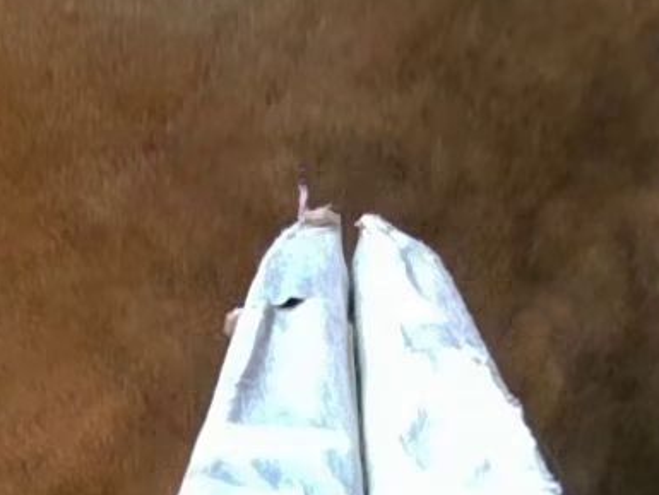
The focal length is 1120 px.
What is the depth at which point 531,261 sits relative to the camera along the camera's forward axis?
57.8cm

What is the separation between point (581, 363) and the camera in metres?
0.578

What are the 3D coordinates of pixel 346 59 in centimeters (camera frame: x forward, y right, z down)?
(57.4, 0.7, -9.4)

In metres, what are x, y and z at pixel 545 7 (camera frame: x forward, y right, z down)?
(0.581, 0.107, -0.120)

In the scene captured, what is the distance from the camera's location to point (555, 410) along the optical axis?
0.576 meters

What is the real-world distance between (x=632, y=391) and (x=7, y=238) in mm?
331

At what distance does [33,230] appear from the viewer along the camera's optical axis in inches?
22.11

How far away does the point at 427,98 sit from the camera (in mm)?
576

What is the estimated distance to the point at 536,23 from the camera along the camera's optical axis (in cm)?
58.0

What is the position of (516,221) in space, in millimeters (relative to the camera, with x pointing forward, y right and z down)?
(578, 93, -11)

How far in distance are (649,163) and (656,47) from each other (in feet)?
0.193

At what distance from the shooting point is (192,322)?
56.6 cm

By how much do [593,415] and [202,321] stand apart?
0.206m

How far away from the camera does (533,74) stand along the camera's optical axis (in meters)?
0.580

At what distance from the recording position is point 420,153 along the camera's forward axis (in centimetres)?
57.5
